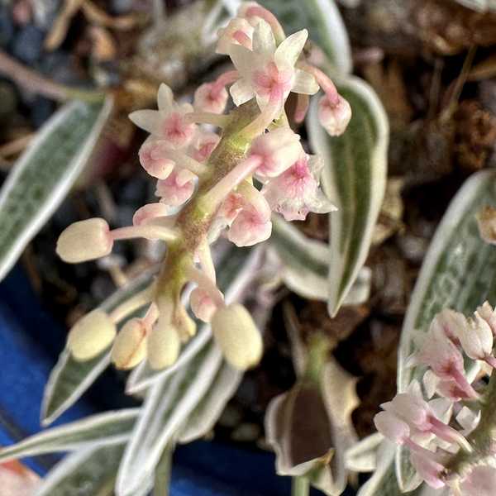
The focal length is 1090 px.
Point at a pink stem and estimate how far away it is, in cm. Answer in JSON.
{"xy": [143, 232], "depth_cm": 9.4}
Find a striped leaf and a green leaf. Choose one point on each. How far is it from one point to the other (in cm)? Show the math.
Striped leaf: at (352, 183), depth ≈ 13.6 cm
Green leaf: at (183, 387), depth ≈ 15.3 cm
Offset in the image plane ≈ 3.5 cm
Depth offset = 15.3 − 13.6 = 1.7 cm
Distance = √(offset in the image plane² + depth offset²) = √(3.5² + 1.7²) = 3.9 cm
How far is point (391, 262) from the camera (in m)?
0.16
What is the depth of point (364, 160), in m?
0.14
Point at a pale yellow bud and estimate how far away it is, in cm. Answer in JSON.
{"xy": [237, 336], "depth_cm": 8.9}
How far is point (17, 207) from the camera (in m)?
0.16
